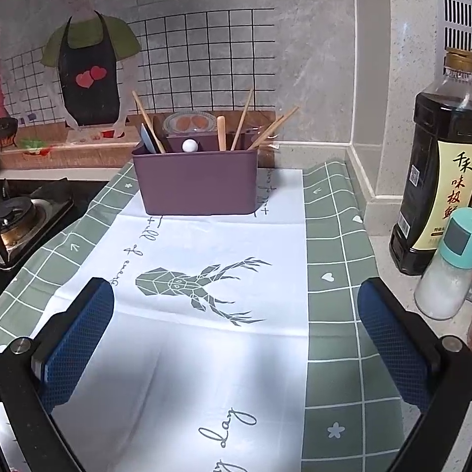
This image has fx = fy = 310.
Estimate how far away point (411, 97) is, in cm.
31.6
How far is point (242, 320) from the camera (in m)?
0.29
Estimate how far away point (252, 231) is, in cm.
43.3
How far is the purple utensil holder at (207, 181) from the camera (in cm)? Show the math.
Actual size ≈ 17.9 cm
Edges: (137, 176), (256, 172)
Apparent size = sqrt((256 - 137)^2 + (176 - 172)^2) = 119 px
Depth = focal length * actual size / apparent size = 310 * 17.9 / 119 = 46.6 cm
